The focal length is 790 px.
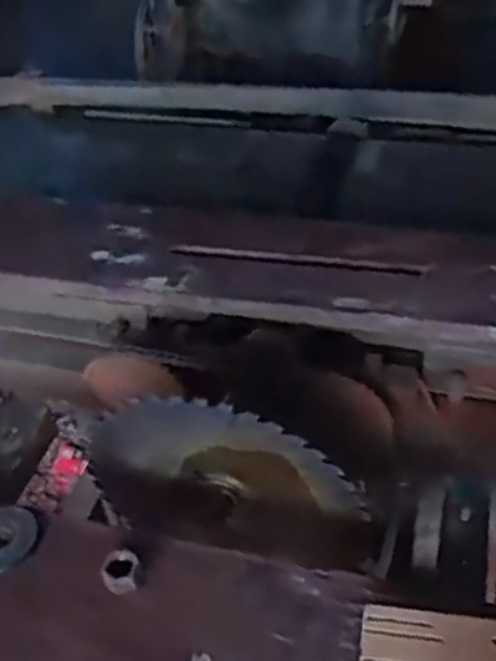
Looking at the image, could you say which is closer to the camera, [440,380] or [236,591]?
[236,591]

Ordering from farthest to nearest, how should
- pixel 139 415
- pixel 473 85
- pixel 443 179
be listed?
1. pixel 473 85
2. pixel 443 179
3. pixel 139 415

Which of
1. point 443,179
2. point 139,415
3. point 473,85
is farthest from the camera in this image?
point 473,85

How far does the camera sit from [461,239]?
107.1cm

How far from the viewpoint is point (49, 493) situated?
1906 millimetres

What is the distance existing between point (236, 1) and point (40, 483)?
125.4 cm

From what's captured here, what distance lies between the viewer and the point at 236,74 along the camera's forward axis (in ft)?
7.736

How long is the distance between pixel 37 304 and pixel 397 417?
0.543 metres

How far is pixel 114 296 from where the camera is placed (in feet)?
3.607

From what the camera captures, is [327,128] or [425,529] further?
[327,128]

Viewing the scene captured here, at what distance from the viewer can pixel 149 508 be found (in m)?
0.962

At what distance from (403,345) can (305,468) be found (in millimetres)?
293

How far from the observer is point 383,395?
1.003 m

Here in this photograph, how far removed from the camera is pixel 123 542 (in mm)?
774

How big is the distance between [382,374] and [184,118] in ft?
2.537

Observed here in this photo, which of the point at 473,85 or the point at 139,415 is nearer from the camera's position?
the point at 139,415

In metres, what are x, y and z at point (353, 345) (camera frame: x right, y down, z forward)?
(0.139, 0.019, 1.036)

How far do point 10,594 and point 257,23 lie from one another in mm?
1570

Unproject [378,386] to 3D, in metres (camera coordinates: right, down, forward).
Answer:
(0.165, 0.070, 0.996)

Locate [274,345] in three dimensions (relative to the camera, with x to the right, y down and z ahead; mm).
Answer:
(33, 19, 1004)

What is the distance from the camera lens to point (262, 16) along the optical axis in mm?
1902

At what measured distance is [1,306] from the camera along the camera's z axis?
3.853 feet

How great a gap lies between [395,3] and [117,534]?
172.4 cm
